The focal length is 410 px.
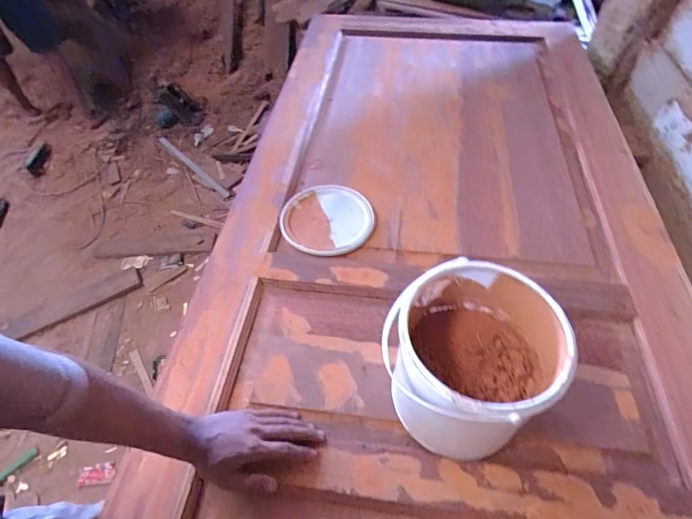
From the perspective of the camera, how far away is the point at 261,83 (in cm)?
245.1

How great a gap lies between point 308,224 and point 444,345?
37.9cm

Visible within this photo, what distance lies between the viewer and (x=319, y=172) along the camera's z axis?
88.1cm

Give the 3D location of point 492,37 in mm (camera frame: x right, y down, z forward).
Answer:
(459, -693, 1276)

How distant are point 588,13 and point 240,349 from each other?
6.994 ft

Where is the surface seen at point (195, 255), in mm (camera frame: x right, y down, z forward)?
(-690, -19, 1872)

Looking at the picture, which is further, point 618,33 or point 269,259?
point 618,33

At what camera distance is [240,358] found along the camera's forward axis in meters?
0.63

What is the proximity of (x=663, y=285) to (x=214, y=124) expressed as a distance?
2.37 meters

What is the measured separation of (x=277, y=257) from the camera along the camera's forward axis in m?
0.74

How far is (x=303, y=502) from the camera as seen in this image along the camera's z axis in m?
0.50

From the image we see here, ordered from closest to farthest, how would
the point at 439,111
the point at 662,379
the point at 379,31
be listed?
the point at 662,379
the point at 439,111
the point at 379,31

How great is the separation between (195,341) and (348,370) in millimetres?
249

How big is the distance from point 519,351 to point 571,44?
1155mm

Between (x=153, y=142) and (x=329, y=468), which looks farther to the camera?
(x=153, y=142)

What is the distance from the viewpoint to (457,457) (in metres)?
0.54

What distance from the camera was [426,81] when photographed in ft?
3.38

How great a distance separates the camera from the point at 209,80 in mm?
2547

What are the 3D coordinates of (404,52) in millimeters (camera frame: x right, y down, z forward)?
(176, -621, 1226)

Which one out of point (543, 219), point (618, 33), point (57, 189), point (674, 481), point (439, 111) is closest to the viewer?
point (674, 481)

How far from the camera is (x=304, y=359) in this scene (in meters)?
0.63

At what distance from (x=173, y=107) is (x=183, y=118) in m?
0.09

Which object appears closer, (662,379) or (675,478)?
(675,478)
